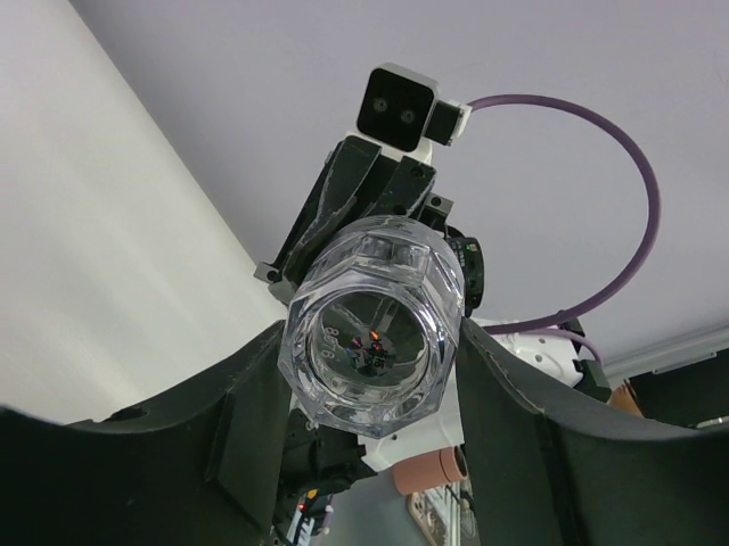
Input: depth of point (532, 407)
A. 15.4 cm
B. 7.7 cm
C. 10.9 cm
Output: B. 7.7 cm
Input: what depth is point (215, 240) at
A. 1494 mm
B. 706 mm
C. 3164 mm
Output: B. 706 mm
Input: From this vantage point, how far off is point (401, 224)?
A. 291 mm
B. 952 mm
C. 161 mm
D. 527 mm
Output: C. 161 mm
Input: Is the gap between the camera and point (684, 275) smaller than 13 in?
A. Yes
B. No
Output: B. No
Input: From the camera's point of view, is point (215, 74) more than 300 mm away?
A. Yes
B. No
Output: A. Yes
